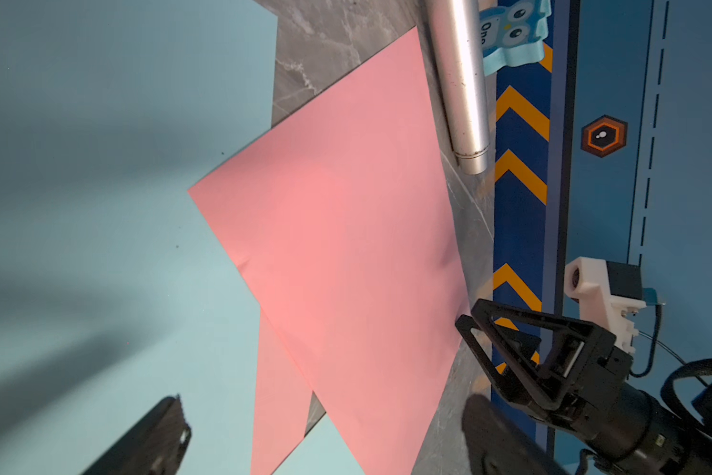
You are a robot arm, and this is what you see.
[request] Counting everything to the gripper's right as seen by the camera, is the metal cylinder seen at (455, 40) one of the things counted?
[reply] yes
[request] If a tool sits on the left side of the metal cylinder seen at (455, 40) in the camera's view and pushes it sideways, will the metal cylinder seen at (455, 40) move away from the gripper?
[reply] yes
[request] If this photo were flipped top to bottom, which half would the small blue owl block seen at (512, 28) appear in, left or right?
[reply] right
